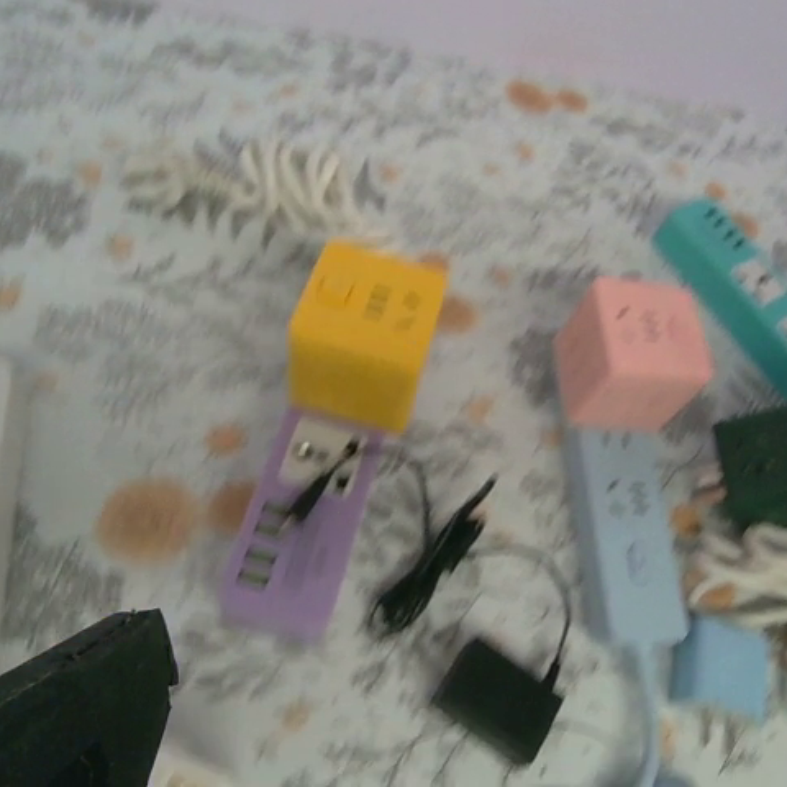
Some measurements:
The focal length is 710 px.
**To reach the dark green cube plug at (784, 484) from the image centre, should the gripper move towards or away from the image's left edge?**
away from

**If the arm on the image's left takes whichever of the two is further left, which does it take, the pink cube socket at (633, 364) or the light blue power strip at (784, 335)?**
the pink cube socket

**Hand placement for shoving the dark green cube plug at (784, 484) away from the gripper: right or left side of it, from the camera's view?**
left

**Which is safer from a crop that removes the top part of the photo, the dark green cube plug at (784, 484) or the light blue power strip at (784, 335)?**
the dark green cube plug

**With left and right reversed by mistake, which of the pink cube socket at (633, 364) or the light blue power strip at (784, 335) would be picked as 'the one on the left'?**
the light blue power strip

